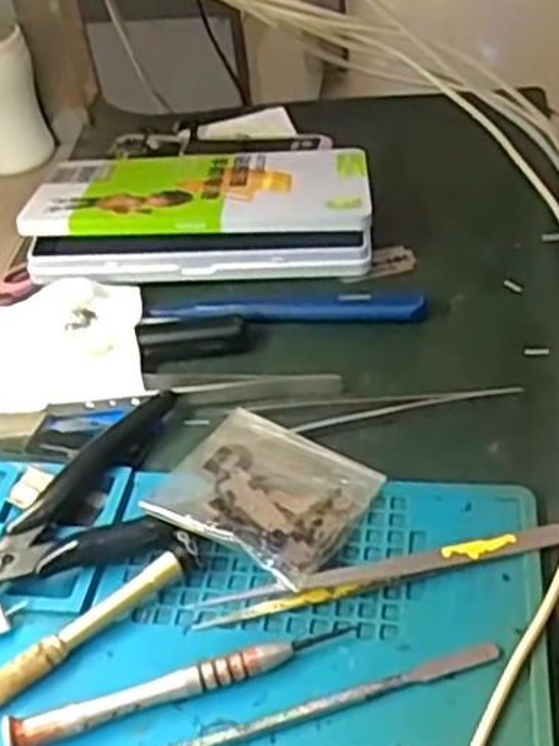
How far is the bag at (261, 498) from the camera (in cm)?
34.7
